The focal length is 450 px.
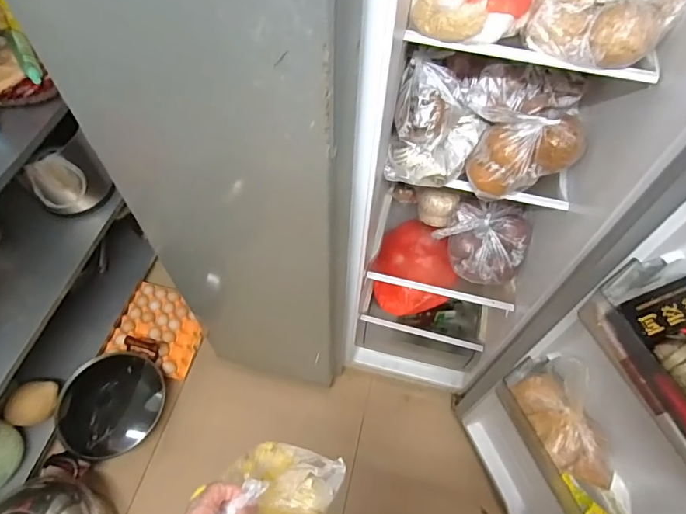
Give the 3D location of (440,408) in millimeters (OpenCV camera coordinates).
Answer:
(316, 488, 1461)

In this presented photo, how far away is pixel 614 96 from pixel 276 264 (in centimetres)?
104.7

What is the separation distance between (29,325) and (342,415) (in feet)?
3.13

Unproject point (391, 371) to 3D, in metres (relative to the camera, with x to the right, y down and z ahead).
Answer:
(0.158, 0.370, 1.462)

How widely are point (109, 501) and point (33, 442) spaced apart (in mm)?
283

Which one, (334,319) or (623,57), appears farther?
(334,319)

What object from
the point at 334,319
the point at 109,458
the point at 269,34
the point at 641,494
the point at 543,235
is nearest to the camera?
the point at 269,34

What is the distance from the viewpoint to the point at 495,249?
3.319ft

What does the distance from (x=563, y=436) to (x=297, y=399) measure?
2.945 feet

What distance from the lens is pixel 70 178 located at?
4.136 ft

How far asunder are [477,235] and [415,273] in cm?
22.6

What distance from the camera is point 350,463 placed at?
1428 mm

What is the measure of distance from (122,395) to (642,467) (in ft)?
4.63

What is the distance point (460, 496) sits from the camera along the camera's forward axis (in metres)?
1.36

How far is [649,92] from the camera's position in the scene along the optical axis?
0.62 metres

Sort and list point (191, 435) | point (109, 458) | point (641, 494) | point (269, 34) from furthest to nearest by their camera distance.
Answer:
point (191, 435) > point (109, 458) > point (641, 494) > point (269, 34)

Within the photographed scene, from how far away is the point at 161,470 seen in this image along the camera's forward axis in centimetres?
140.4

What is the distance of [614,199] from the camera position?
665 millimetres

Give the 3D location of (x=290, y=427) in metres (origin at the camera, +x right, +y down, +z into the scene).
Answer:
(-0.167, 0.548, 1.457)

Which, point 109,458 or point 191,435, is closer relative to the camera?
point 109,458

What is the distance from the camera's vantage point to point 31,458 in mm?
1313

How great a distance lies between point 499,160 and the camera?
0.77m

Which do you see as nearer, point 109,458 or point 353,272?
point 353,272
